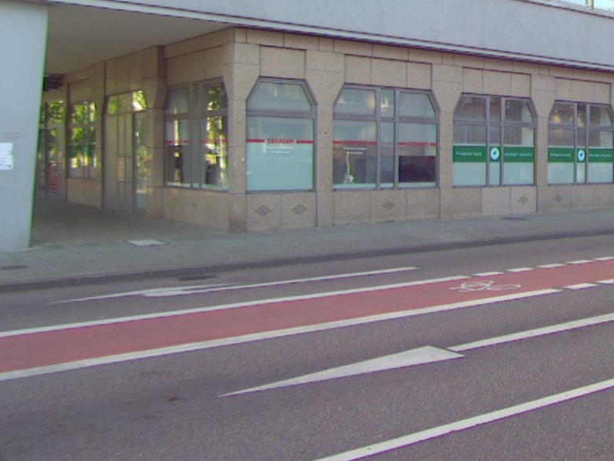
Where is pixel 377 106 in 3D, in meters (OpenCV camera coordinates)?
(1.58, -2.69, 17.75)

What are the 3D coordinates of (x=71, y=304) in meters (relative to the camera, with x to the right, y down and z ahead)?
(-2.60, 0.79, 9.78)

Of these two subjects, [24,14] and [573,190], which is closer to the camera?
[24,14]

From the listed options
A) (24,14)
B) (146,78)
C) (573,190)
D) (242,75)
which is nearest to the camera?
(24,14)

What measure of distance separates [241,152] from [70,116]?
1267 cm

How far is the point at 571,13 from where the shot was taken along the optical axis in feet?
65.9

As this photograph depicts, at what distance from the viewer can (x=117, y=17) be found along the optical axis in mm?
15749

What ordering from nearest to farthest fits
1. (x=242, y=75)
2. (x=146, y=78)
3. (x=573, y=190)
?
(x=242, y=75)
(x=146, y=78)
(x=573, y=190)

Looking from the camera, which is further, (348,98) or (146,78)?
(146,78)

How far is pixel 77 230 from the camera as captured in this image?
54.7ft

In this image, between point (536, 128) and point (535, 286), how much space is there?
11736 mm

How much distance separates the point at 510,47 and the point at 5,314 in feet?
45.4

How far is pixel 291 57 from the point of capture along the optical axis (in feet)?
54.5

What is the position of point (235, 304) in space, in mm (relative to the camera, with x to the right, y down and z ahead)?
(-750, 780, 9189)

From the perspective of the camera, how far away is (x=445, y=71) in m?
18.5

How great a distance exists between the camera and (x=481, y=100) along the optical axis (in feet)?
65.6

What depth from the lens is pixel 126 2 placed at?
47.9 ft

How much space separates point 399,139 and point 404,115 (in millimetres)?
571

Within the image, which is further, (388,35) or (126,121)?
(126,121)

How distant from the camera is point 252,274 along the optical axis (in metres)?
11.8

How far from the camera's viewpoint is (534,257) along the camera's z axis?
12.6m

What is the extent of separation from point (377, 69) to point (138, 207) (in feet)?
23.4

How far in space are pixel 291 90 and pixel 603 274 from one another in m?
8.45
